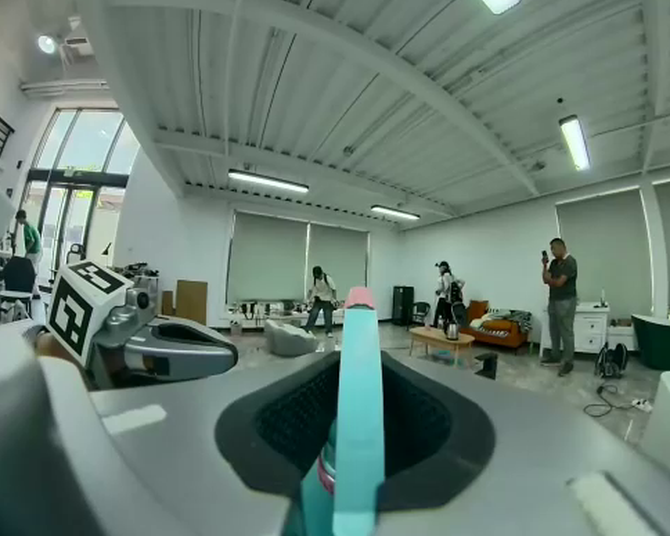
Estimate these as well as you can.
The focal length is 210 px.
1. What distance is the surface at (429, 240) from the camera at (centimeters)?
roughly 506.9 centimeters
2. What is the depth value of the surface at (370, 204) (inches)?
roughly 180.7 inches
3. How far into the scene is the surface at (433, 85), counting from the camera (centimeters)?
roughly 128.1 centimeters
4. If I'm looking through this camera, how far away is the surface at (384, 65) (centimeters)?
roughly 108.0 centimeters
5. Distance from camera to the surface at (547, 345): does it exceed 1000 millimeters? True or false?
true
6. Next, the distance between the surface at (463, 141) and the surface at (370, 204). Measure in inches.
roughly 106.0 inches
